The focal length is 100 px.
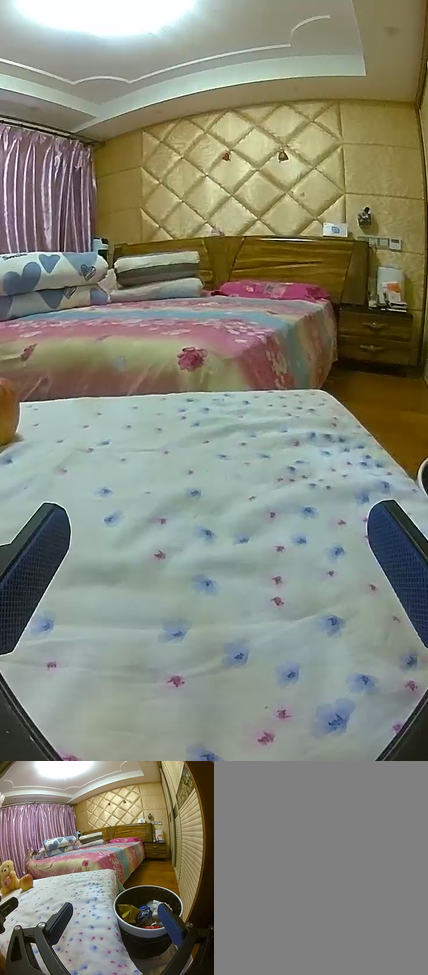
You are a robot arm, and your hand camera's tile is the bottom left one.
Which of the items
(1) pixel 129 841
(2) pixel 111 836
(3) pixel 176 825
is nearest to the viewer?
(3) pixel 176 825

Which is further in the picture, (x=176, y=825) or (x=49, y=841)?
(x=49, y=841)

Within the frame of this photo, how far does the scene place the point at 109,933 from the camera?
0.538 ft

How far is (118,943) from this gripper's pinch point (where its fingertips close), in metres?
0.09

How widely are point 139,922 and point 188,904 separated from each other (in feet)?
2.00

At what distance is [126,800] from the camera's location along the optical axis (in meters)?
2.33

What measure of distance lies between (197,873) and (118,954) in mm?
649

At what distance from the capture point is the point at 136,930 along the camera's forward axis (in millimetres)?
175

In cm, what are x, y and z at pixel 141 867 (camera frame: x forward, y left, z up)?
(189.0, -65.7, 1.9)

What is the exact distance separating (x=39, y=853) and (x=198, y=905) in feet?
8.65

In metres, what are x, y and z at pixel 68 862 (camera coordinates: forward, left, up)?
(0.931, 0.370, 0.053)

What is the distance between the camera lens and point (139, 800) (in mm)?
2171

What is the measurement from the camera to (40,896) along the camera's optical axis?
0.34 metres

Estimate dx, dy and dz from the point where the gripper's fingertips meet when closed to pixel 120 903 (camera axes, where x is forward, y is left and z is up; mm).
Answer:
(168, -31, -63)

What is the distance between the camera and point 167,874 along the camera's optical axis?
1.41 meters

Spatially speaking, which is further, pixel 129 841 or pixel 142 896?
pixel 129 841

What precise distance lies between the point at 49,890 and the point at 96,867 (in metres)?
0.45

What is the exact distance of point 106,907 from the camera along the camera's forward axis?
24.0 centimetres

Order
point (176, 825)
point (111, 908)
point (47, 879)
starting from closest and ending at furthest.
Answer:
1. point (111, 908)
2. point (47, 879)
3. point (176, 825)

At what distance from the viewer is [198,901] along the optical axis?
34.5cm

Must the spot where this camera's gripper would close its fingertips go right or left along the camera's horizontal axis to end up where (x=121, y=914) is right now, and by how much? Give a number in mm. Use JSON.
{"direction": "right", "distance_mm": 29}

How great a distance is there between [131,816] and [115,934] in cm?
280.8

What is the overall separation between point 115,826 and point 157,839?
1166mm

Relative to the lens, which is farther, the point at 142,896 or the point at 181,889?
the point at 181,889

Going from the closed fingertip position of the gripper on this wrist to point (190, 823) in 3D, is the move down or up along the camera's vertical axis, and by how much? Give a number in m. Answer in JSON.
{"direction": "up", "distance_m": 0.406}

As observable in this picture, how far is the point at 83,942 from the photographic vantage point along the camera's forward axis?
0.480 feet

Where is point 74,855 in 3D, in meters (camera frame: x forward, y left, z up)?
(1.204, 0.402, 0.159)
